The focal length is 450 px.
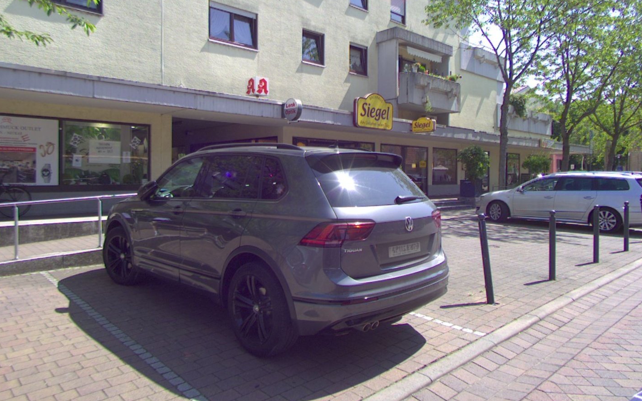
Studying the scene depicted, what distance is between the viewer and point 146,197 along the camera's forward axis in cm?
482

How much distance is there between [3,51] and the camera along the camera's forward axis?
9.93m

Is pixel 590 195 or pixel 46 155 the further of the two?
pixel 590 195

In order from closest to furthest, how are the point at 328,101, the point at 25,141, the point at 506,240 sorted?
the point at 506,240, the point at 25,141, the point at 328,101

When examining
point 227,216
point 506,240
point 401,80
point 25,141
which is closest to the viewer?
point 227,216

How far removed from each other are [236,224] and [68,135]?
10.1 metres

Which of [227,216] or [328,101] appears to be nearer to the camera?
[227,216]

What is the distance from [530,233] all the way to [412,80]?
9495 mm

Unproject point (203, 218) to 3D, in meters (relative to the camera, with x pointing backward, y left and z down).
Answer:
(-4.03, 1.07, 0.16)

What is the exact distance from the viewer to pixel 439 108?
2089 centimetres

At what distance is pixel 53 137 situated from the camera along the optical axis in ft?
35.6

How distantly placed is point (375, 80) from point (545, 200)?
29.8 ft

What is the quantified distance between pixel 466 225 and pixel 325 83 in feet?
26.0

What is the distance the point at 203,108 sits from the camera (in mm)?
11448

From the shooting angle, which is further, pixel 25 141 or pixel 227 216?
pixel 25 141

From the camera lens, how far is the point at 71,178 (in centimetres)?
1174

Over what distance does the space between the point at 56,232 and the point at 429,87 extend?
1561 cm

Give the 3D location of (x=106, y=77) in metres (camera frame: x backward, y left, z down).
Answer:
(-11.60, 5.80, -3.18)

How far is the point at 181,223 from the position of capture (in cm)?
427

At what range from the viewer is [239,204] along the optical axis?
3766 millimetres

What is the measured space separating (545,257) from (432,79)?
1295 cm

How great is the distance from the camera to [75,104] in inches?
423

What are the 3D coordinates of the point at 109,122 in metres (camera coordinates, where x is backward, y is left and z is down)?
(-11.74, 5.76, -2.04)
